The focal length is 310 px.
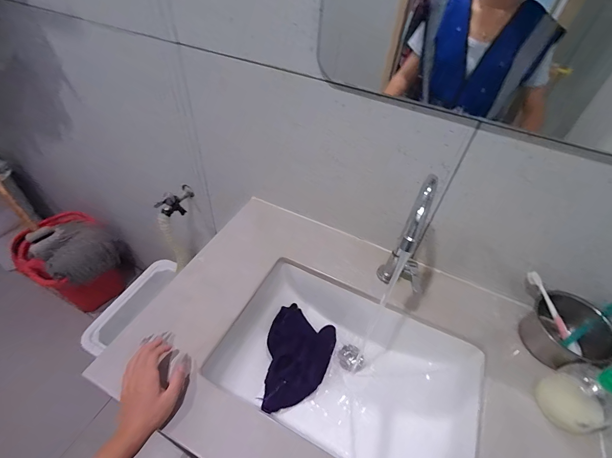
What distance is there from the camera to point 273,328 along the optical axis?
0.723m

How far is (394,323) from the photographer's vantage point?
79.0cm

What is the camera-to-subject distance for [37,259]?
3.974ft

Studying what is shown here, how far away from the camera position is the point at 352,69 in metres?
2.154

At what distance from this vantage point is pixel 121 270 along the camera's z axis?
1545 mm

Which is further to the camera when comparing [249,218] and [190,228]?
[190,228]

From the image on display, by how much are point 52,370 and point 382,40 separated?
101.47 inches

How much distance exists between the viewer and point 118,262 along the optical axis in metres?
1.478

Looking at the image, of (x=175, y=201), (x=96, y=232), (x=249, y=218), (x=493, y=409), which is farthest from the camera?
(x=96, y=232)

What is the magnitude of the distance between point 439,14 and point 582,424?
111.5cm

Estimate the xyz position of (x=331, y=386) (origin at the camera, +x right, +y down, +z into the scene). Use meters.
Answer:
(0.057, 0.356, 0.705)

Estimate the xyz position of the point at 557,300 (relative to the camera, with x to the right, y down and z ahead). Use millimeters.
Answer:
(501, 144, 629)

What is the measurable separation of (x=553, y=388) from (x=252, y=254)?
612mm

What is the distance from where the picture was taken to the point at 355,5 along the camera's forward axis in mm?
1842

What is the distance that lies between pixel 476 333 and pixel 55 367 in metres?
1.786

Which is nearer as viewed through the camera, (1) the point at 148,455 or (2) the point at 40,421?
(1) the point at 148,455

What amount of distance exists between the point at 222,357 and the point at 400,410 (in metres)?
0.393

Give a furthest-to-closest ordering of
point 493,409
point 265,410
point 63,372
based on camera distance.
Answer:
point 63,372, point 265,410, point 493,409

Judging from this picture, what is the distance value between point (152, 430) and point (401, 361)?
1.756 feet

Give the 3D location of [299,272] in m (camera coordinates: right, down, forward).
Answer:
(-0.018, 0.110, 0.787)

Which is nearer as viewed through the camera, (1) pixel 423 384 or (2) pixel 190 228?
(1) pixel 423 384

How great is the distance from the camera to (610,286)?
58.1cm

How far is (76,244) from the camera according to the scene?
1277mm
